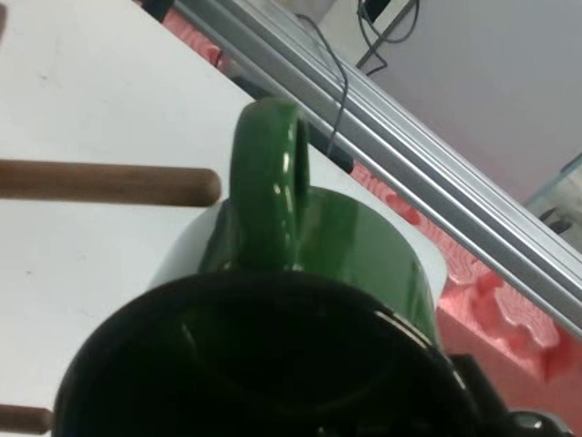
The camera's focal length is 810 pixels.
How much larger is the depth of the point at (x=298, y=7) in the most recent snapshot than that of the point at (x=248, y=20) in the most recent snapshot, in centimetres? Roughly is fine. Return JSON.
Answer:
{"value_cm": 17}
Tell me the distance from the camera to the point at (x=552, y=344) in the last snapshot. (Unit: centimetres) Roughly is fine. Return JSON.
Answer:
{"value_cm": 116}
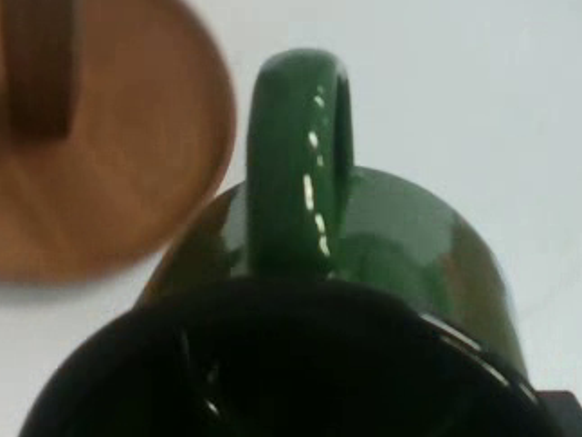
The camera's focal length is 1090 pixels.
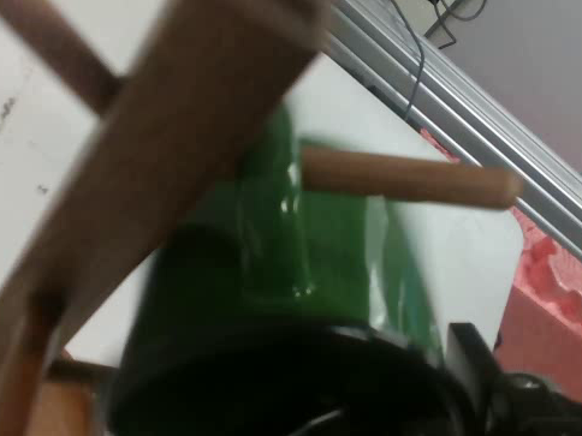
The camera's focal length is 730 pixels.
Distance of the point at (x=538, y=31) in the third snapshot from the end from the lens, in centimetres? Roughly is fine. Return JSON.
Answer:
{"value_cm": 105}
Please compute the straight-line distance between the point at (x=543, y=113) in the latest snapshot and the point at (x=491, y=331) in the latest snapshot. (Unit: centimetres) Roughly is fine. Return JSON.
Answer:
{"value_cm": 58}
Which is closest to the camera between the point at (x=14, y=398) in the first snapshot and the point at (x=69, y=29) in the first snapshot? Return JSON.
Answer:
{"value": "point at (x=14, y=398) in the first snapshot"}
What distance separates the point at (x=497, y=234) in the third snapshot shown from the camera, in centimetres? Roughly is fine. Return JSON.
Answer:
{"value_cm": 68}
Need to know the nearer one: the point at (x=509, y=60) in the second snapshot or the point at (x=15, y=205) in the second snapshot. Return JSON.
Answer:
{"value": "point at (x=15, y=205) in the second snapshot"}
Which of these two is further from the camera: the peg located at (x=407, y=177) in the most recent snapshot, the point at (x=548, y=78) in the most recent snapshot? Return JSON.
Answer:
{"value": "point at (x=548, y=78) in the most recent snapshot"}
